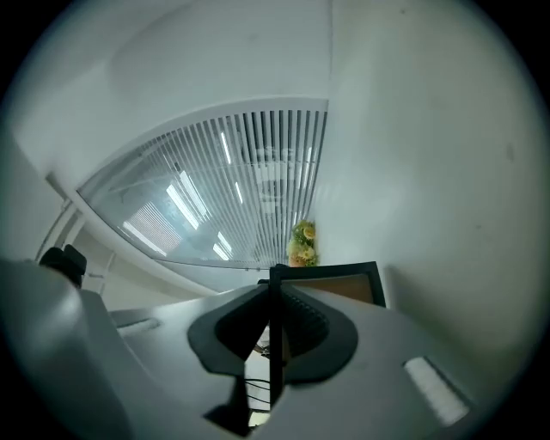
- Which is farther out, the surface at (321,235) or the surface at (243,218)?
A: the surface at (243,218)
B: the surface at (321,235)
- A: the surface at (243,218)
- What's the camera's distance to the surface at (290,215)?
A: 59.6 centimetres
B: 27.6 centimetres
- A: 59.6 centimetres
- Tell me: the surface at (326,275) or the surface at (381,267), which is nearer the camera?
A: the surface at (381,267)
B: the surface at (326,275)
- B: the surface at (326,275)
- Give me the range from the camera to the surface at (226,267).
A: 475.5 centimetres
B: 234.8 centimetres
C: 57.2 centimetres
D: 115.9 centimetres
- D: 115.9 centimetres
